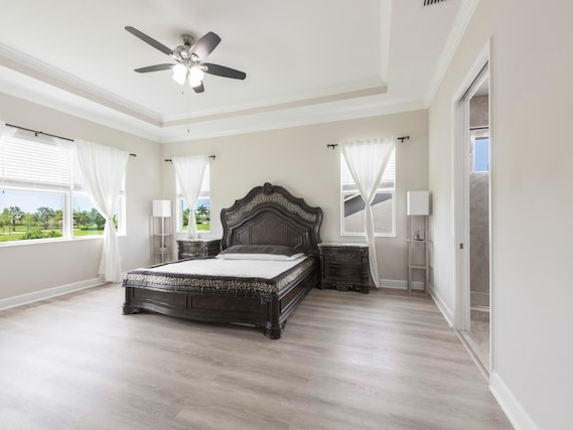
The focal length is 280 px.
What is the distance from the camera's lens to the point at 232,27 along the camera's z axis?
2.67 meters

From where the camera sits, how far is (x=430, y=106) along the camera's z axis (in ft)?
13.0

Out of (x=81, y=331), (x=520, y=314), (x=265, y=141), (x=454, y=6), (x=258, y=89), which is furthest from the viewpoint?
(x=265, y=141)

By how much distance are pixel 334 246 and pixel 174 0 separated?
3371 millimetres

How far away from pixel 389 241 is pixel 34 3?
15.7 feet

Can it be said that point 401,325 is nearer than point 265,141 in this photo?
Yes

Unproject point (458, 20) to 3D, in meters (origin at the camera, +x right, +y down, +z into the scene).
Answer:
(1.46, -1.65, 2.37)

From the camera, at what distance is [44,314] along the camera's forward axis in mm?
3143

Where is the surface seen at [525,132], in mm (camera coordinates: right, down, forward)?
(1231, -427, 1447)

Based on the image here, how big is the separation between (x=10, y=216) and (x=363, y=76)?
491 centimetres

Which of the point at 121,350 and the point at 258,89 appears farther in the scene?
the point at 258,89

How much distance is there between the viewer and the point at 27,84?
10.8ft

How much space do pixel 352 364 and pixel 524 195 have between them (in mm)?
1598

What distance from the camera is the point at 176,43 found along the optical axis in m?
2.92

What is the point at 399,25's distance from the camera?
2439 millimetres

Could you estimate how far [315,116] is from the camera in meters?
4.56

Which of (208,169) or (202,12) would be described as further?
(208,169)

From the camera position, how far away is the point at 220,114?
467cm

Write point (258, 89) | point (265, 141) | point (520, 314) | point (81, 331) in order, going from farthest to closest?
point (265, 141)
point (258, 89)
point (81, 331)
point (520, 314)

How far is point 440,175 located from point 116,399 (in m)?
3.72

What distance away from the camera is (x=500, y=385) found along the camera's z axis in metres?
1.70

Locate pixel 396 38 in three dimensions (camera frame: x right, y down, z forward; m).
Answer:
(1.03, -1.66, 2.61)

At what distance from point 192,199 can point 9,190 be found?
2559mm
